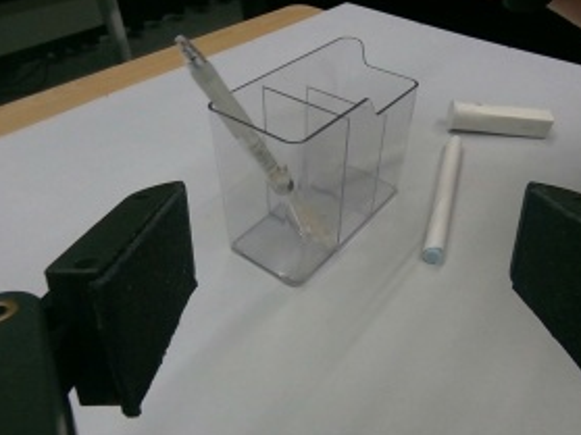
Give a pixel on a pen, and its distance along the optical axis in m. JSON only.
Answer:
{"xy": [238, 115], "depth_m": 0.235}

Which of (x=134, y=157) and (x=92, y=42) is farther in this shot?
(x=92, y=42)

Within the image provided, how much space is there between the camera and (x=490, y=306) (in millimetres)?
259

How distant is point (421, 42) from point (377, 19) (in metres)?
0.098

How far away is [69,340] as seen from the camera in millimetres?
73

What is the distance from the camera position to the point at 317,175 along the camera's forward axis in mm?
232

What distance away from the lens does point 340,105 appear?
0.287 m

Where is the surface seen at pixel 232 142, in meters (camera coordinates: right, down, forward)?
(-0.030, -0.038, 0.237)

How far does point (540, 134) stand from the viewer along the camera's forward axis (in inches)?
15.43

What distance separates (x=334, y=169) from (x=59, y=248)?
19.1 cm

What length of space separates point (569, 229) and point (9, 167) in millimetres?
403

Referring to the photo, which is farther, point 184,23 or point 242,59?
point 184,23

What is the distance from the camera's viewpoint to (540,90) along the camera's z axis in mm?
465

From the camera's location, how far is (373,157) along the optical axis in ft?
0.912

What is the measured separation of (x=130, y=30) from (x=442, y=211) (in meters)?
2.438

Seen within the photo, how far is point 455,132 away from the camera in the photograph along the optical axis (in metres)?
0.406

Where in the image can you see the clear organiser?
(317,159)

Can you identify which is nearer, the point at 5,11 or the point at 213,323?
the point at 213,323

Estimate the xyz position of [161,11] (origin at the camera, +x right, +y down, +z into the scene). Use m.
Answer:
(-0.675, -1.086, 2.457)
